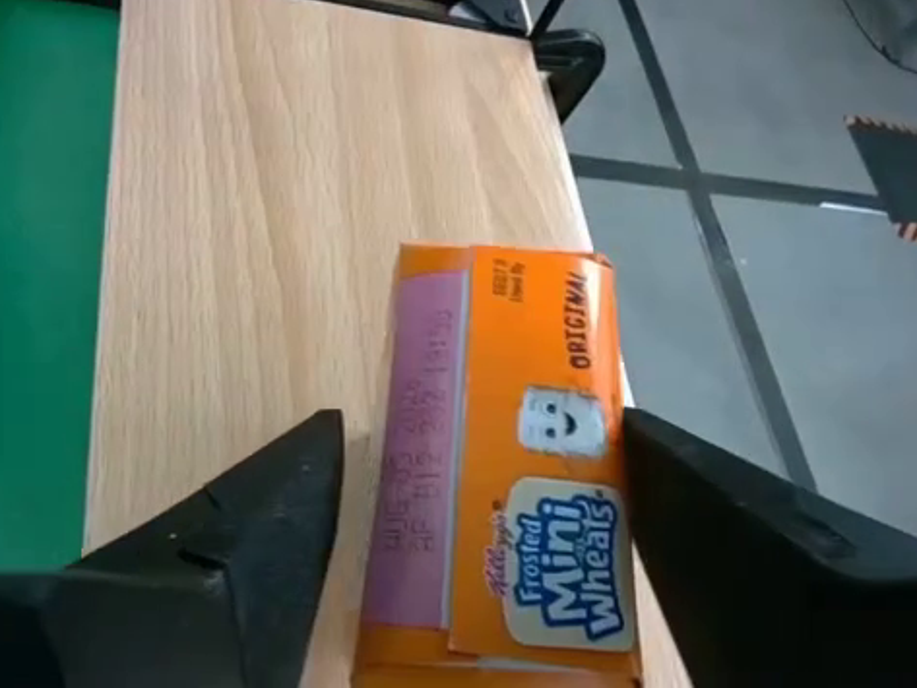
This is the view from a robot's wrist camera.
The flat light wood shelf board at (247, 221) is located 16cm from the end effector's fingertips.
